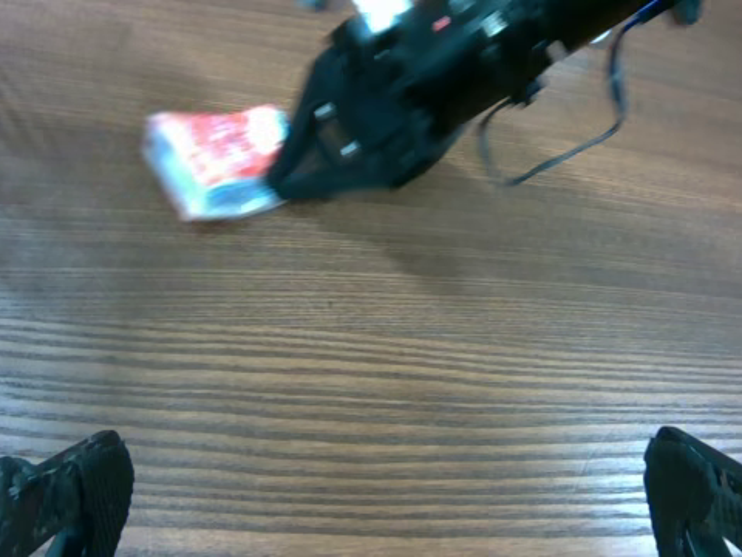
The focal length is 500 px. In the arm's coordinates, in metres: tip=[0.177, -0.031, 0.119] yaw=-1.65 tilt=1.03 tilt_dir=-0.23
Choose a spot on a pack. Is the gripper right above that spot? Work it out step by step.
Pack: at (215, 158)
Where the gripper would land: (307, 526)
Offset right in the picture ~ -0.066 m
Offset up in the picture ~ 0.164 m
Picture right, in the arm's axes = (cos(yaw), sin(yaw)) = (cos(-1.65), sin(-1.65)) = (-0.079, -0.997)
Picture up, in the arm's axes = (-sin(yaw), cos(yaw)) = (0.997, -0.079)
Move = offset right * picture right + offset up * picture up = -0.066 * (-0.079, -0.997) + 0.164 * (0.997, -0.079) = (0.169, 0.053) m
Target = tip + move = (0.177, -0.031) + (0.169, 0.053) = (0.346, 0.022) m
Length of the move = sqrt(0.169**2 + 0.053**2) = 0.177 m
Lined up (within 0.02 m)? 0.177 >= 0.02, so no
